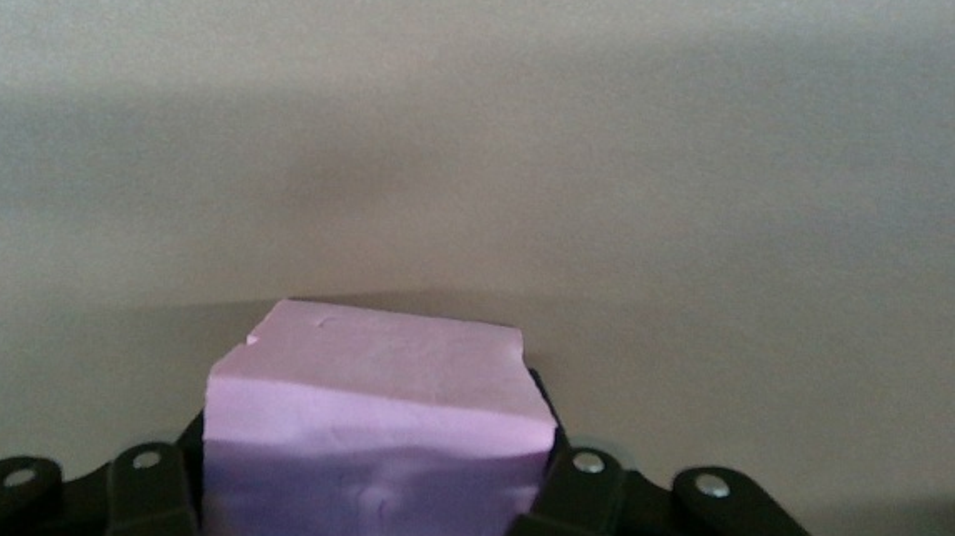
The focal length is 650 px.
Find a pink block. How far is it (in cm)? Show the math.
Location: (375, 436)
Edges: (205, 432), (554, 432)
Size in pixels = 554 - 205 = 349 px
Physical size ≈ 6.5 cm
Depth = focal length * physical size / size in pixels = 650 * 6.5 / 349 = 12.1 cm
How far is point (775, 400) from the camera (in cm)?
17.4
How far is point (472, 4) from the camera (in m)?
0.148
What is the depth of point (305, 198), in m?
0.161
